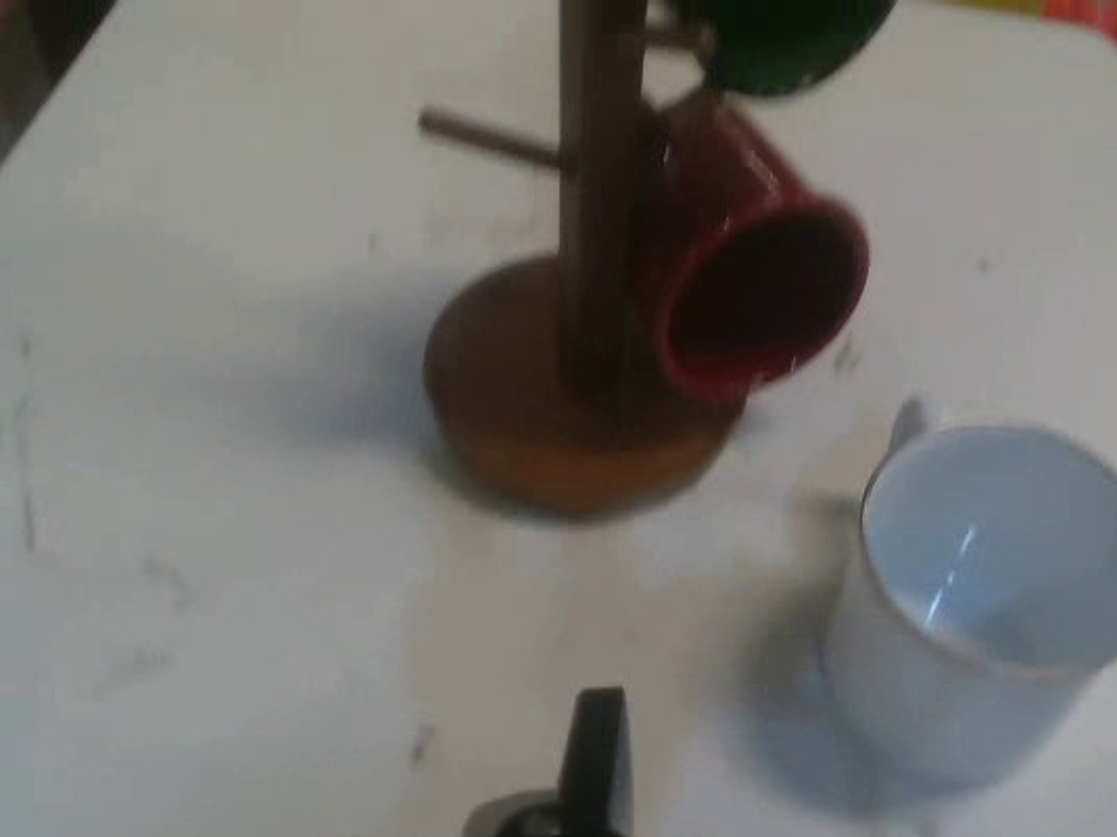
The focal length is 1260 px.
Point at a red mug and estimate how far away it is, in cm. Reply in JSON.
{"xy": [748, 280], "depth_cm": 56.8}
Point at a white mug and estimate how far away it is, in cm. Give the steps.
Pixel: (1005, 572)
Opposite edges: (946, 780), (1044, 431)
Span in pixels = √((1044 − 946)² + (780 − 431)²) = 362 px
Actual span ≈ 13.8 cm
Distance from the camera = focal length × actual span ÷ span in pixels = 1260 × 13.8 ÷ 362 = 48.0 cm
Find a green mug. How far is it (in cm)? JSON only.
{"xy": [781, 46], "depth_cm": 43.9}
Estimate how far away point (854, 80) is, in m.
0.741
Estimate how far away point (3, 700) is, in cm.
47.8
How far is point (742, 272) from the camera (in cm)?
56.8
